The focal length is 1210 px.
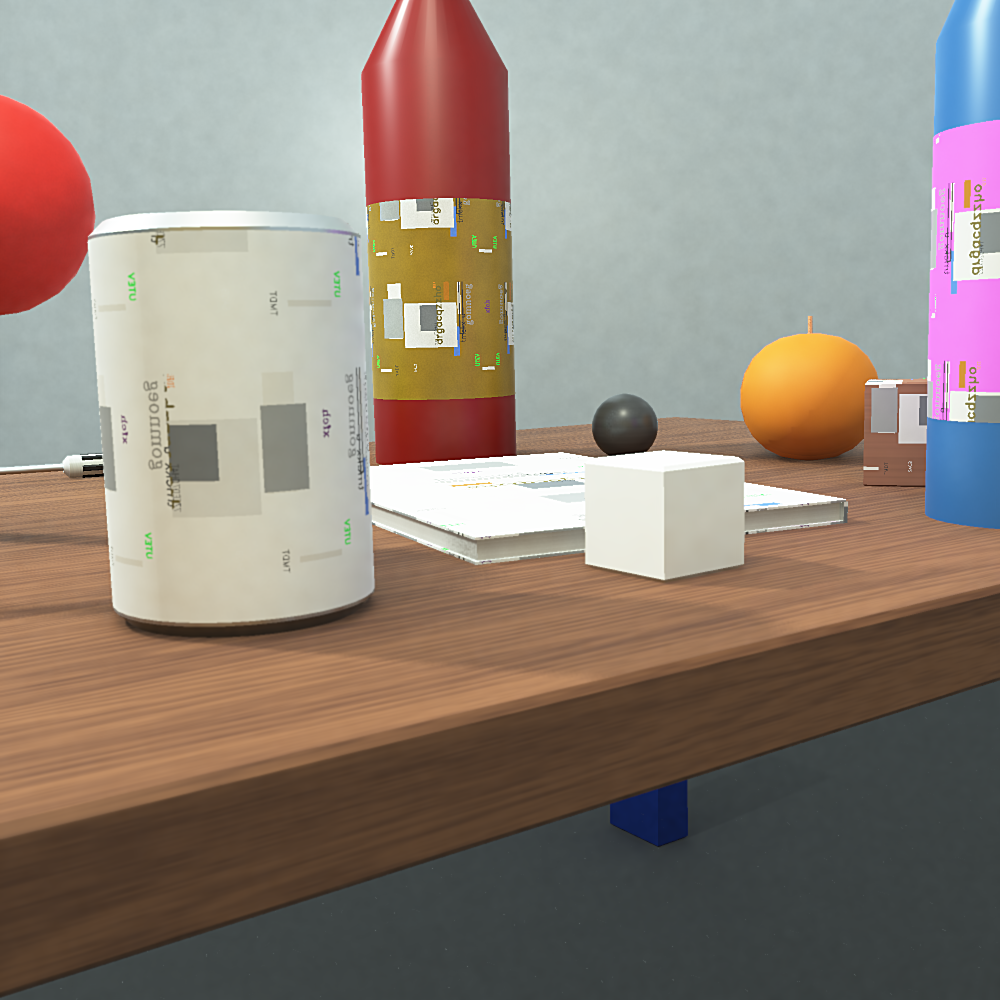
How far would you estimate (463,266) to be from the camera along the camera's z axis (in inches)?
27.65

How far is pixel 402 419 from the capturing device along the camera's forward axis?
719 mm

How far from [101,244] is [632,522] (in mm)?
176

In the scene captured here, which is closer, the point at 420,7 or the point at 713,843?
the point at 420,7

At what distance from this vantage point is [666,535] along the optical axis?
0.37 m

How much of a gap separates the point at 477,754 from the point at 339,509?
0.323 feet

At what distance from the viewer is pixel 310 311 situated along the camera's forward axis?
31.5 cm

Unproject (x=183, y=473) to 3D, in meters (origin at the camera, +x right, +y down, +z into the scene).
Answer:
(-0.081, -0.007, 0.311)

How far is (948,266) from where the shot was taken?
1.524 ft

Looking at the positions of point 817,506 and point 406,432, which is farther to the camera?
point 406,432

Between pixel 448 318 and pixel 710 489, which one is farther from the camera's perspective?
pixel 448 318

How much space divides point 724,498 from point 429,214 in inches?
14.47

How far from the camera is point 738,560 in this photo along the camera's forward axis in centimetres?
39.3

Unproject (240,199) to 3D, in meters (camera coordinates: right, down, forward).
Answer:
(-0.823, -0.953, 3.845)

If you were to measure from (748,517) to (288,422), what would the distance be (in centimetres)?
21.1

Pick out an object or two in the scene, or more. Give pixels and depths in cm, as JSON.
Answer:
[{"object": "can", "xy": [233, 420], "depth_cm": 30.9}]

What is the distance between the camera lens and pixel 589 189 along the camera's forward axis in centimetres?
376.5

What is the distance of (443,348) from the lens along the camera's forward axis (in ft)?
2.32
